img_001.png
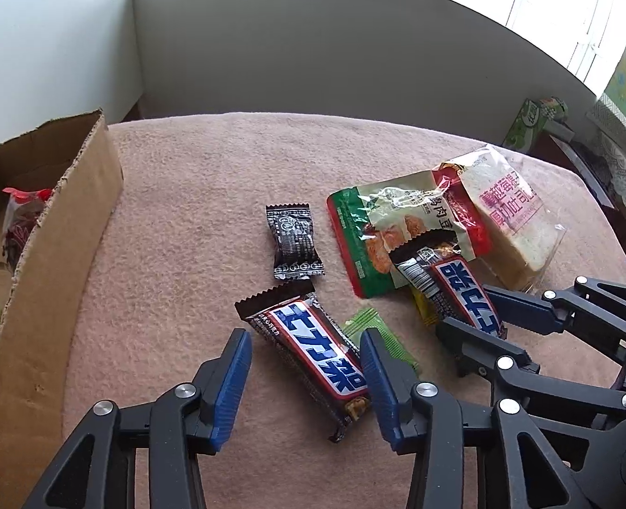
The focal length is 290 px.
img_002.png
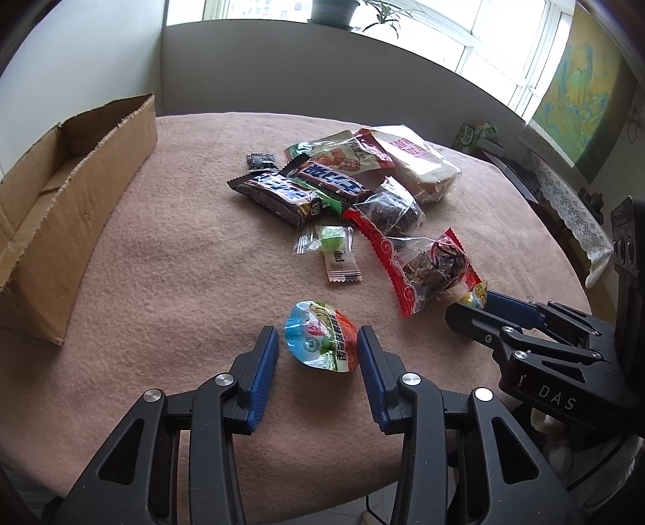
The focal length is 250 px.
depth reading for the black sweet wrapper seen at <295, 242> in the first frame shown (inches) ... 6.5
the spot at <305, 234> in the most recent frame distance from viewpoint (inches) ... 6.7
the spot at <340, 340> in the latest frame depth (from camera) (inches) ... 4.4
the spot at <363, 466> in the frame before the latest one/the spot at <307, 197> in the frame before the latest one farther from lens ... spot at <307, 197> in the frame before the latest one
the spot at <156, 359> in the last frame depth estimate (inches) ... 3.9
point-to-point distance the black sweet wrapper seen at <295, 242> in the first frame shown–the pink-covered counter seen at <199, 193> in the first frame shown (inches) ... 3.2
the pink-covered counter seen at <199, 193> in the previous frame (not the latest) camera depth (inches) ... 7.4
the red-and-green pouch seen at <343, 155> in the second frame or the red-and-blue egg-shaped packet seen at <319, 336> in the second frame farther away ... red-and-green pouch
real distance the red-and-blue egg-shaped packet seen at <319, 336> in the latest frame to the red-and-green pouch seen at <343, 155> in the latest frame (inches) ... 7.1
